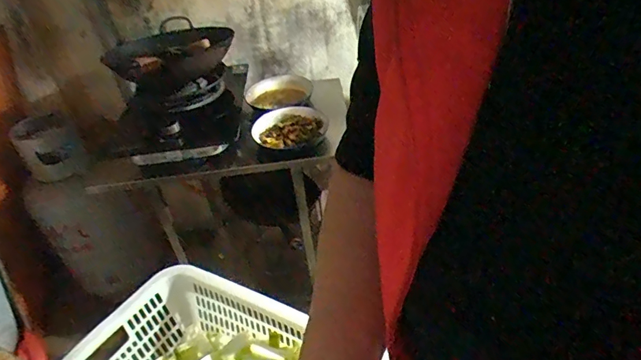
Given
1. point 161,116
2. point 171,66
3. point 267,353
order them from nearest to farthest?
point 267,353
point 171,66
point 161,116

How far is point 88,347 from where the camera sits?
76.9 centimetres

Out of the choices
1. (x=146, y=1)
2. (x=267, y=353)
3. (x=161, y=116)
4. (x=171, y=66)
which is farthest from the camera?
(x=146, y=1)

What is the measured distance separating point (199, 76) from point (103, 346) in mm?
706

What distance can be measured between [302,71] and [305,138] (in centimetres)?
37.2

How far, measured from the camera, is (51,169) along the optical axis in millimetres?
1489

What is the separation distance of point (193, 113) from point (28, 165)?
0.626 m

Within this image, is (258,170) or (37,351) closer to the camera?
(258,170)

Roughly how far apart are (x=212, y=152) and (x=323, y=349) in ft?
2.831

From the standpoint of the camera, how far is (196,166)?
1134 millimetres

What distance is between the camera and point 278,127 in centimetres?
115.5

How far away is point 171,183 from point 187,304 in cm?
39.0

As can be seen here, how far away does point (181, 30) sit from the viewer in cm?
128.3

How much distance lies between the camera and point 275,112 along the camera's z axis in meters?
1.202

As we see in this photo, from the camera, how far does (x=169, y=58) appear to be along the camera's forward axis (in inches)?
43.21

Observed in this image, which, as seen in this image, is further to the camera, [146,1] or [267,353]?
[146,1]

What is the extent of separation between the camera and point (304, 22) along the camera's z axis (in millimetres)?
1340

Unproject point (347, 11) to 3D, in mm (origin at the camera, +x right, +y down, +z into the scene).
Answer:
(77, -485, 1296)

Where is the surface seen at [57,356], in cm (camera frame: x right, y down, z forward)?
(-86.7, 58.2, 148.4)

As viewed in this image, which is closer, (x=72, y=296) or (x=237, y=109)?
(x=237, y=109)

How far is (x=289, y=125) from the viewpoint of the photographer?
115.4 cm

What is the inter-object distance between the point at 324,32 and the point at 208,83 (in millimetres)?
386

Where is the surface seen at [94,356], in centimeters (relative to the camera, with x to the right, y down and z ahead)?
(-39.4, 30.8, 78.4)
